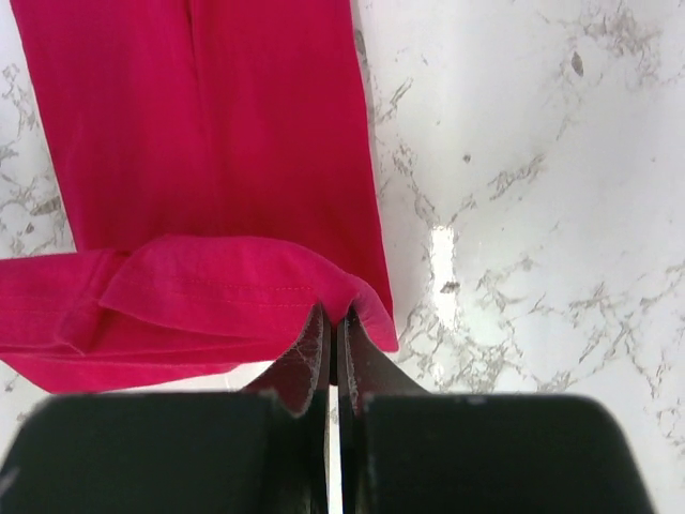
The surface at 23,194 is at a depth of 29.0 centimetres.
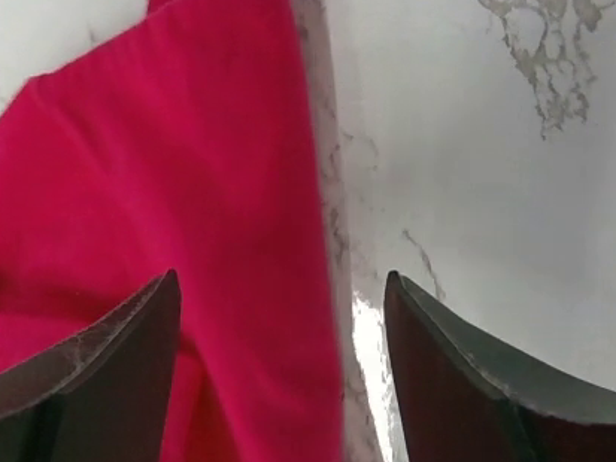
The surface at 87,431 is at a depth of 8.1 centimetres.
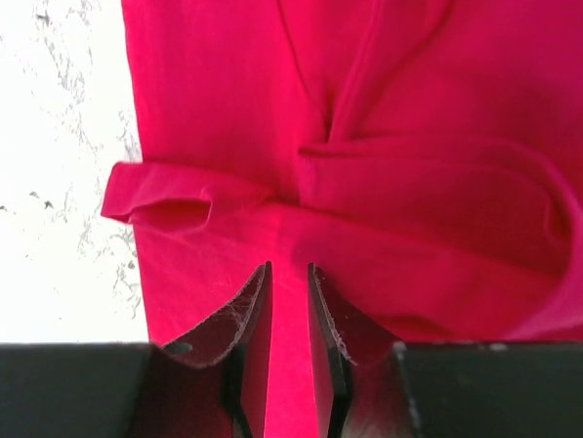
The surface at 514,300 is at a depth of 12.3 centimetres.
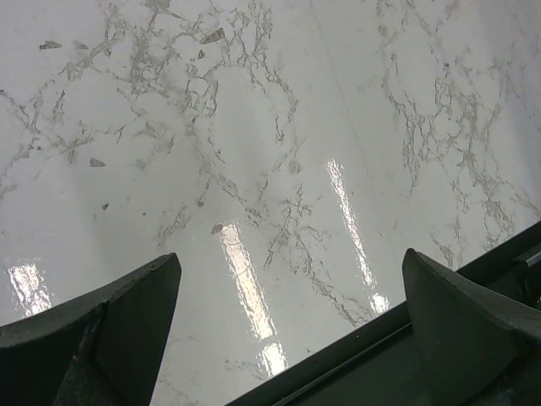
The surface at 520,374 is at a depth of 6.9 centimetres.
